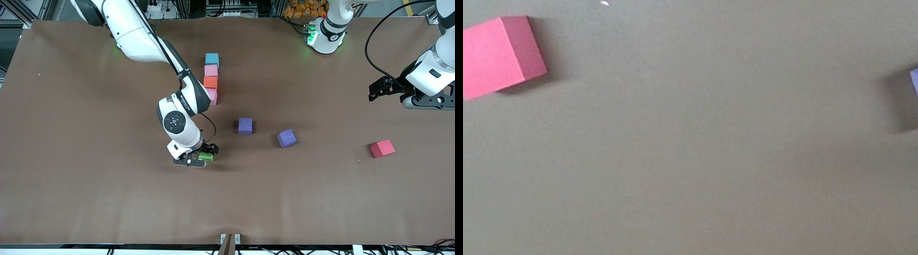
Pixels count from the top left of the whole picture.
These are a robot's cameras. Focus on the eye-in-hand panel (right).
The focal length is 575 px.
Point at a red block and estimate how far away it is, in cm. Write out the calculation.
Position in the image: (493, 56)
Endpoints: (481, 22), (506, 88)
Size in the image = √((506 − 481)² + (88 − 22)²) = 71 px
Real size ≈ 6.2 cm
Depth = focal length × real size / size in the image = 575 × 6.2 / 71 = 50.2 cm
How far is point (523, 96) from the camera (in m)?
0.57
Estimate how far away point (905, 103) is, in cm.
57.5
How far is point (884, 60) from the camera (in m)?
0.57
